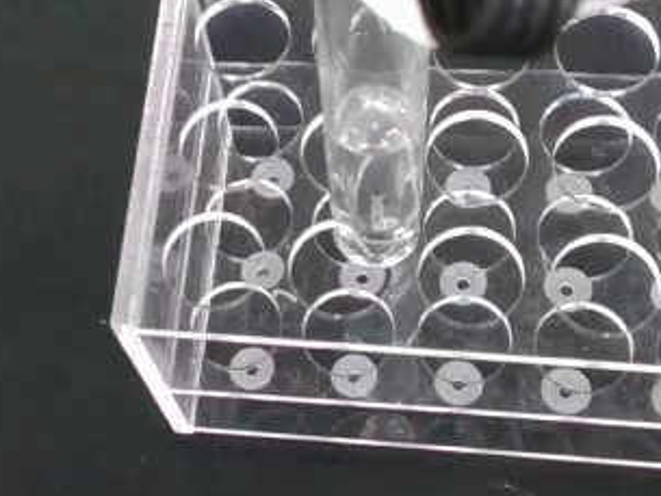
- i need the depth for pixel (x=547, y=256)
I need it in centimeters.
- 31.5 centimeters.
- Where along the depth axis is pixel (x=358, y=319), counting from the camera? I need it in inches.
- 12.1 inches.
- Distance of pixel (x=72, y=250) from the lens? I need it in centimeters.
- 32.4 centimeters.
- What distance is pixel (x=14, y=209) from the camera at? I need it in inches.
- 12.9 inches.
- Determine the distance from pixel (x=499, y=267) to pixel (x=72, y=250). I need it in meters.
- 0.104 meters.
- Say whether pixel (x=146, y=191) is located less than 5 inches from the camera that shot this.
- No.
